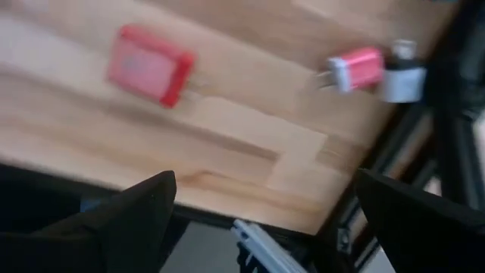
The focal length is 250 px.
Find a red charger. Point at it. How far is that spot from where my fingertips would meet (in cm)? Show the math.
Where the fingertips would meet: pixel (271, 178), depth ≈ 10.9 cm
Red charger: pixel (150, 64), depth ≈ 18.6 cm
Ahead = object depth - fingertip depth = 18.6 - 10.9 = 7.7 cm
Right of the fingertips ≈ -8.4 cm
Down from the fingertips ≈ -7.3 cm
Straight-line distance = √(ahead² + right² + down²) = √(7.7² + (-8.4)² + (-7.3)²) = 13.5 cm
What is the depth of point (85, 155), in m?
0.244
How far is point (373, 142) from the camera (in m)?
0.260
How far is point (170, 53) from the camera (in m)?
0.185
